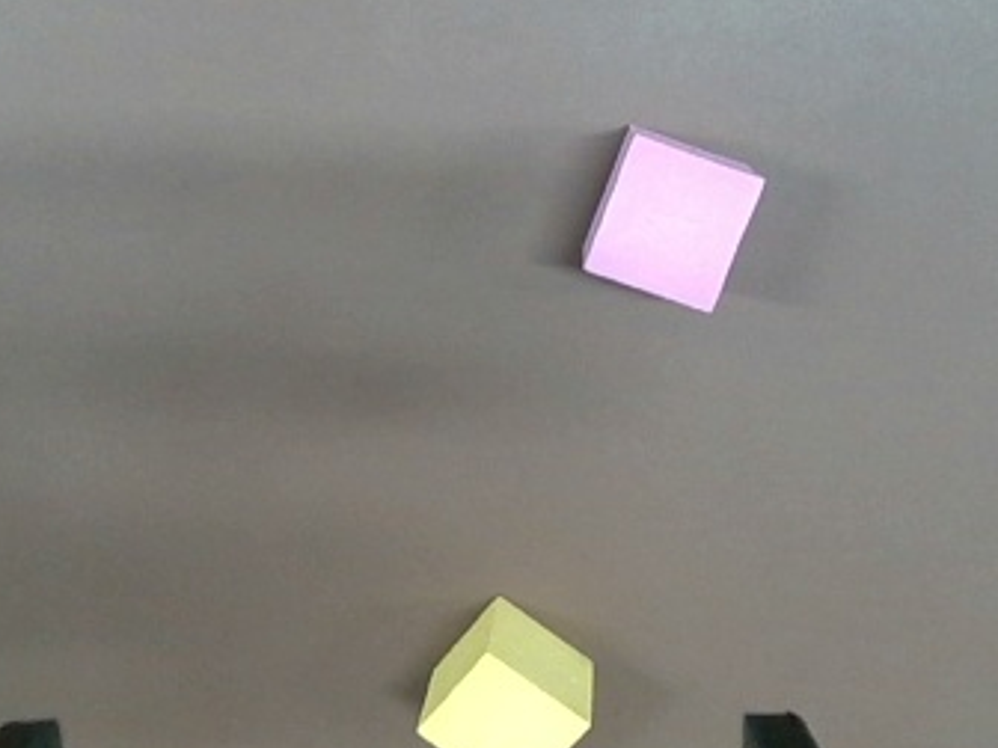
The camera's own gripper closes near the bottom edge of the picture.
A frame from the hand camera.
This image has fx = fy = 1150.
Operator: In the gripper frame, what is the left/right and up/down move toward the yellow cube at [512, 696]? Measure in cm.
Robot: 2.9 cm right / 16.7 cm down
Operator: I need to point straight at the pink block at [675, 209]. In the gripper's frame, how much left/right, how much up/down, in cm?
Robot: 9.6 cm right / 6.7 cm up
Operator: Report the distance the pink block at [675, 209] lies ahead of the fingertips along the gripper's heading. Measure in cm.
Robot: Around 33.1 cm
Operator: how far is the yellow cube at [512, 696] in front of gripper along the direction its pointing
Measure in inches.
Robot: Around 14.6 in
